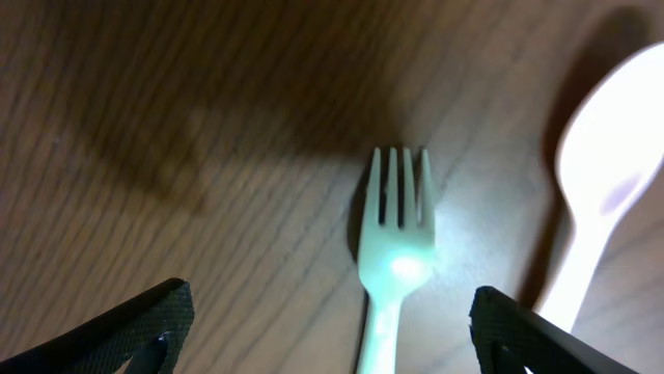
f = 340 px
> Within 2 cm, is the end effector aimed at the white handle at column 381, row 325?
No
> Teleop check — nudging the hand 3 cm forward, would it still be short of the white fork?
No
> Is the gripper's aim off the white fork by no more than 1.1 cm?
No
> Range to the white handle at column 381, row 325 in cm?
13.0
